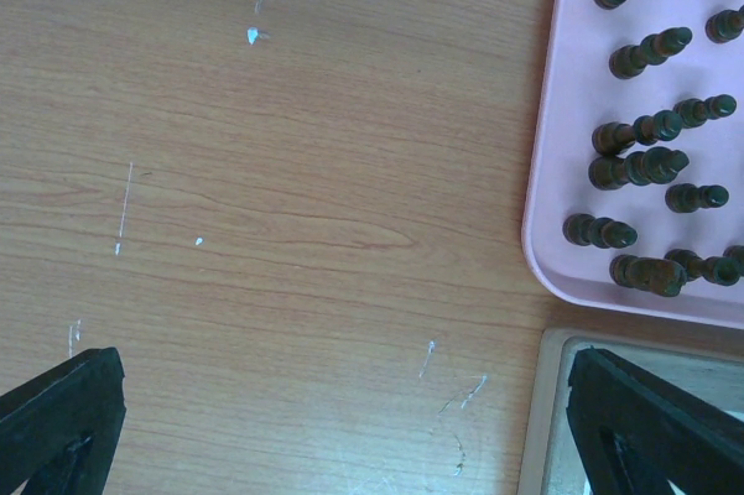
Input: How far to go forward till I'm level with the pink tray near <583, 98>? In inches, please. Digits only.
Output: 6.9
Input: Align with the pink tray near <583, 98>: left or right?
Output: right
